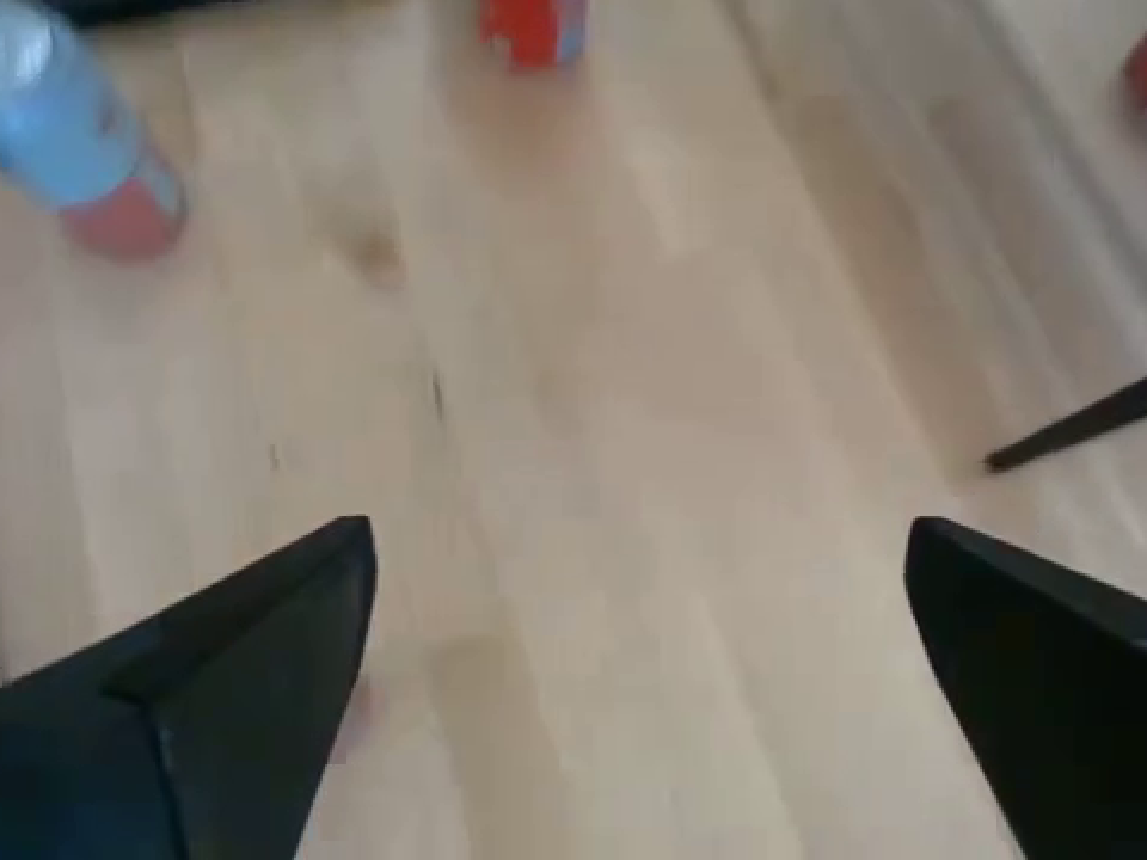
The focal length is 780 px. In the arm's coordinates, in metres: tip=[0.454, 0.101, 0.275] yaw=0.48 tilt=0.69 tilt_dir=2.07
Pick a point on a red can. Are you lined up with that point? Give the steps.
Red can: at (546, 48)
Going straight down, the gripper lands at: (601, 655)
Offset right in the picture ≈ -0.029 m
Offset up in the picture ≈ 0.335 m
Picture right, in the arm's axes = (cos(yaw), sin(yaw)) = (cos(0.48), sin(0.48)) = (0.887, 0.462)
Picture up, in the arm's axes = (-sin(yaw), cos(yaw)) = (-0.462, 0.887)
Move = offset right * picture right + offset up * picture up = -0.029 * (0.887, 0.462) + 0.335 * (-0.462, 0.887) = (-0.180, 0.284) m
Goal = tip + move = (0.454, 0.101) + (-0.180, 0.284) = (0.274, 0.385) m
Length of the move = sqrt((-0.180)^2 + 0.284^2) = 0.336 m
Lined up (within 0.02 m)? 0.336 >= 0.02, so no
